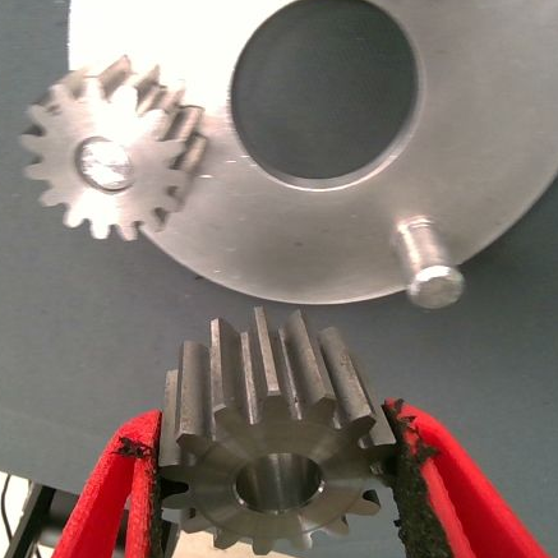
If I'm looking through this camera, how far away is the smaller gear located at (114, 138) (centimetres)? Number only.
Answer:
11.3
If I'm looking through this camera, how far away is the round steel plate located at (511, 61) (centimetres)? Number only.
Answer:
12.0
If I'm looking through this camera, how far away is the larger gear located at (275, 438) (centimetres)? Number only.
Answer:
8.1
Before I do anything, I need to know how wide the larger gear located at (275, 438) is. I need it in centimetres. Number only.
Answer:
4.1
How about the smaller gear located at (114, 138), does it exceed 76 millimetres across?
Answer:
no
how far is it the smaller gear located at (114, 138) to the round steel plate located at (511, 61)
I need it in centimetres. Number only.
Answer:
9.9
